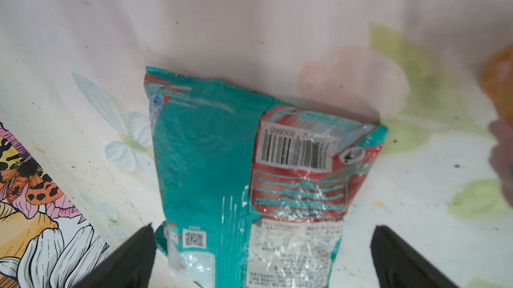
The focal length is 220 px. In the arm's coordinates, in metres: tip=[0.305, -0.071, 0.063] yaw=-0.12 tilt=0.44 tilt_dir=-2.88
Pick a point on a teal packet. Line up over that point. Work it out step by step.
Teal packet: pixel (250, 176)
Spot straight below the gripper: (273, 207)
Offset right in the picture ≈ -0.012 m
Offset up in the picture ≈ 0.013 m
Picture right, in the arm's axes = (cos(yaw), sin(yaw)) = (cos(-0.12), sin(-0.12)) = (0.993, -0.120)
Picture up, in the arm's axes = (-sin(yaw), cos(yaw)) = (0.120, 0.993)
Move = offset right × picture right + offset up × picture up = -0.012 × (0.993, -0.120) + 0.013 × (0.120, 0.993) = (-0.010, 0.014) m
New position = tip + move = (0.305, -0.071) + (-0.010, 0.014) = (0.295, -0.057) m
Length of the move = √((-0.010)² + 0.014²) = 0.017 m
Lined up before the move (within 0.02 m)? 0.017 < 0.02, so yes
